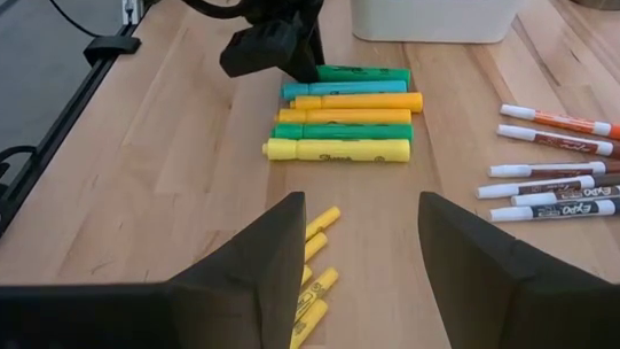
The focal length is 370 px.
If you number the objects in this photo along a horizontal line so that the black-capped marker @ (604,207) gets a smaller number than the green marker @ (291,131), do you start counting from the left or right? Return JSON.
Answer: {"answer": "right"}
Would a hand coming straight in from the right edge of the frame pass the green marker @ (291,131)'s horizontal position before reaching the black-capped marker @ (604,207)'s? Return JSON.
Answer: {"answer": "no"}
